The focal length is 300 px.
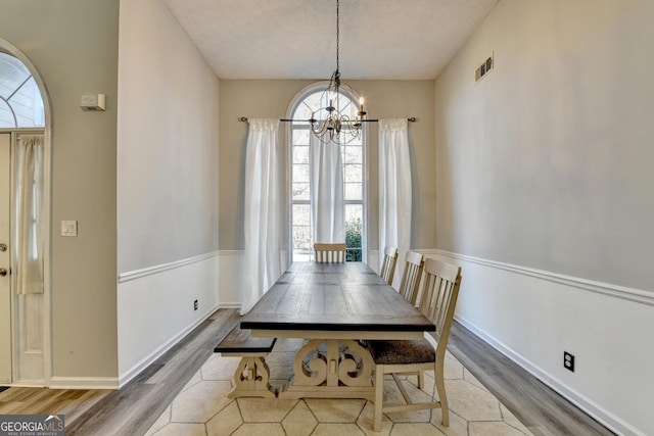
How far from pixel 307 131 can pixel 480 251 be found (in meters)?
2.70

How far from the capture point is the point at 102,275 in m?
2.13

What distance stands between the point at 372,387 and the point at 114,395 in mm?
1739

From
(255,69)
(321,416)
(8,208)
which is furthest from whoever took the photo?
(255,69)

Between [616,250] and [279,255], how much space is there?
331 centimetres

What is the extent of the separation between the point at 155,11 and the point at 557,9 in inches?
124

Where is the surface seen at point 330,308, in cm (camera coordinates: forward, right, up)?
(173, 2, -52)

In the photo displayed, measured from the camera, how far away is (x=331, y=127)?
2650mm

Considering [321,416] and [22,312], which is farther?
[22,312]

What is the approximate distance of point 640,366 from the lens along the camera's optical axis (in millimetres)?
1569

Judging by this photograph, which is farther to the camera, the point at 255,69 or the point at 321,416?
the point at 255,69

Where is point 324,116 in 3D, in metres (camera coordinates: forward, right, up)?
(4.33, -0.04, 1.45)

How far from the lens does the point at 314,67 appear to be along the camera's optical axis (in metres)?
3.91

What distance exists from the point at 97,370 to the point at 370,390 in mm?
1904

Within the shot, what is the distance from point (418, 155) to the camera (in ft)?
13.8

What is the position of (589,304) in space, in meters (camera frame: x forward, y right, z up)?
(1.86, 1.62, -0.54)

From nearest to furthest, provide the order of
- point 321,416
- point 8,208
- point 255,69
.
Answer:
point 321,416, point 8,208, point 255,69

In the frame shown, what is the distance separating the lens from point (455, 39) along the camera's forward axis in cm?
333

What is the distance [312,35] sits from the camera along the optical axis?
10.6 feet

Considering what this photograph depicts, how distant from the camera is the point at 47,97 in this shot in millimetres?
2143

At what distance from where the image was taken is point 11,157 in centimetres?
223

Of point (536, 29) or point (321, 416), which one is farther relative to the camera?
point (536, 29)

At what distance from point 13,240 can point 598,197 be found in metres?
3.95
